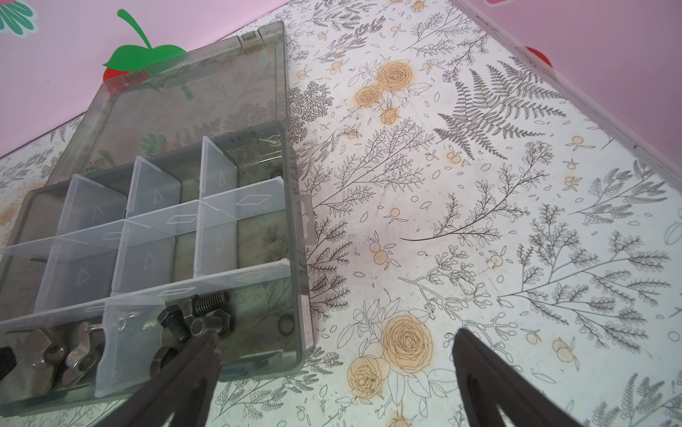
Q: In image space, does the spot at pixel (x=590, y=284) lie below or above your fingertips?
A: Above
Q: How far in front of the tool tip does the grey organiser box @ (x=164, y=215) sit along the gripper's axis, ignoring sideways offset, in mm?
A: Roughly 128 mm
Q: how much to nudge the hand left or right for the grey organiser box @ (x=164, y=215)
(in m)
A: Left 0.159 m
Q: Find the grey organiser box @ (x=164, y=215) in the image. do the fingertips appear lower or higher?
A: Lower
